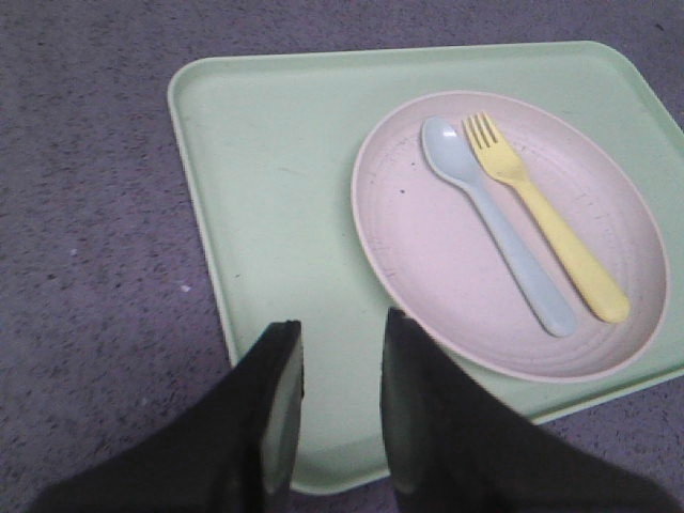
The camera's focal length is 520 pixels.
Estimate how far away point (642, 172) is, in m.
0.402
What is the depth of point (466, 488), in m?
0.066
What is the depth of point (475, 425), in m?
0.073
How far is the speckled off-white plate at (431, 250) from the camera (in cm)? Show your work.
True size: about 19.7 cm
Edges: (384, 119), (638, 355)
Size in the image = sqrt((638 - 384)^2 + (355 - 119)^2) = 347 px
Distance from the camera = focal length * true size / size in the image = 520 * 19.7 / 347 = 29.5 cm
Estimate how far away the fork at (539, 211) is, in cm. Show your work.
True size: about 16.2 cm
Edges: (467, 117), (621, 320)
Size in the image = sqrt((621 - 467)^2 + (320 - 117)^2) = 255 px
Distance from the camera = focal length * true size / size in the image = 520 * 16.2 / 255 = 33.0 cm
